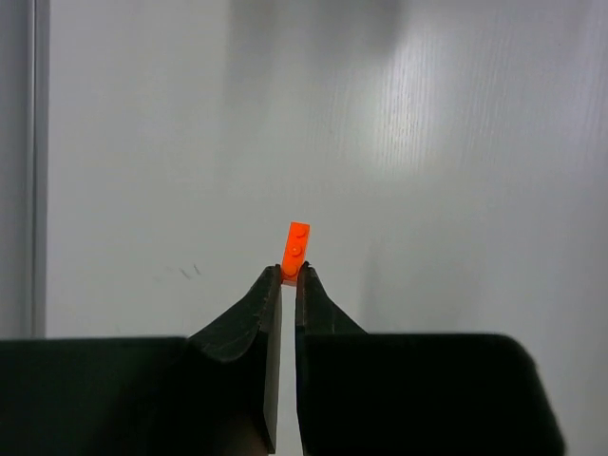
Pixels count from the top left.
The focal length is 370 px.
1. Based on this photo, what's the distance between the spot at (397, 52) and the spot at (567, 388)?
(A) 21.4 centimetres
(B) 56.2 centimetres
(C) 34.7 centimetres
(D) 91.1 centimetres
(C)
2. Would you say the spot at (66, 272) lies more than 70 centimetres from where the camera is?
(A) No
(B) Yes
(A)
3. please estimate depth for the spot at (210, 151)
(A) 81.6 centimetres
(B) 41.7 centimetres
(B)
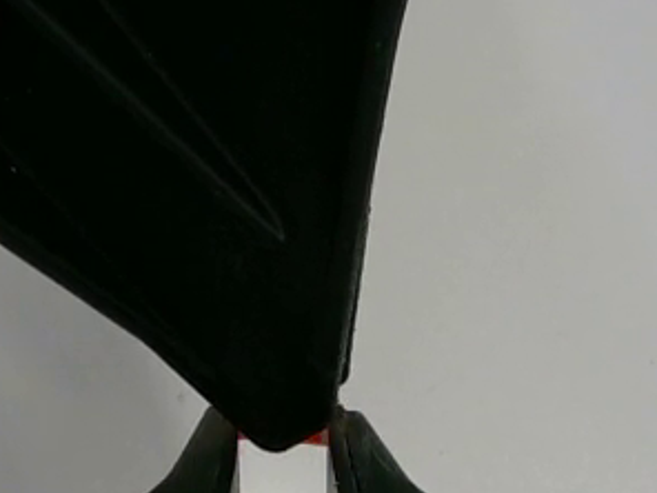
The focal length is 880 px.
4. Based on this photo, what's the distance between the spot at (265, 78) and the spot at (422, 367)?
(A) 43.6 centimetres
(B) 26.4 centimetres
(B)
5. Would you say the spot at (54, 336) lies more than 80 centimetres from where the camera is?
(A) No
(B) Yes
(A)
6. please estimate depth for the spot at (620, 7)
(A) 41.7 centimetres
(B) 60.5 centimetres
(A)
